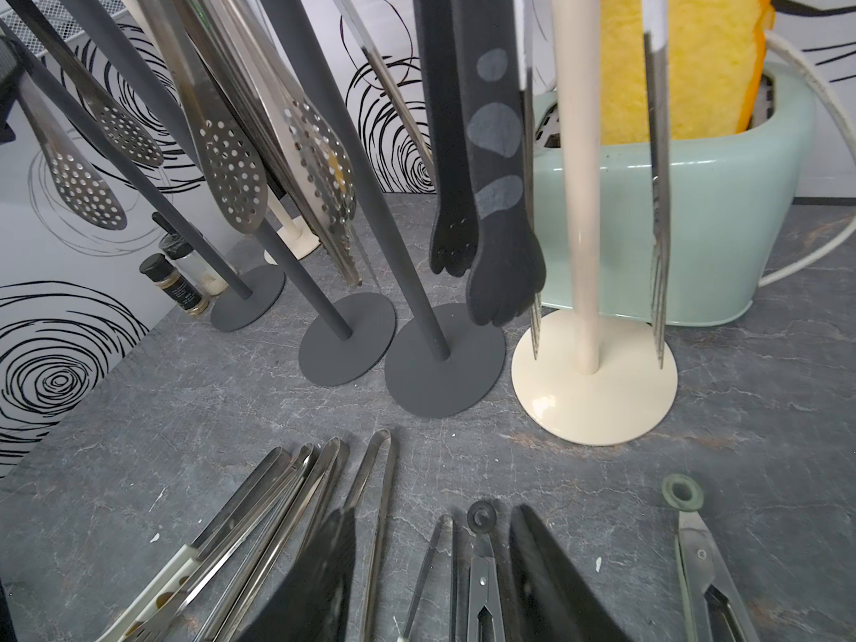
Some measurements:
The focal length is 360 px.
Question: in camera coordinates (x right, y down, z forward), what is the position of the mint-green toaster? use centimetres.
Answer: [18.9, -8.3, 22.1]

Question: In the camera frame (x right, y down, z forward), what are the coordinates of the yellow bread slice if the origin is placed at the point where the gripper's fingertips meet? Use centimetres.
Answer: [17.0, -20.6, 11.8]

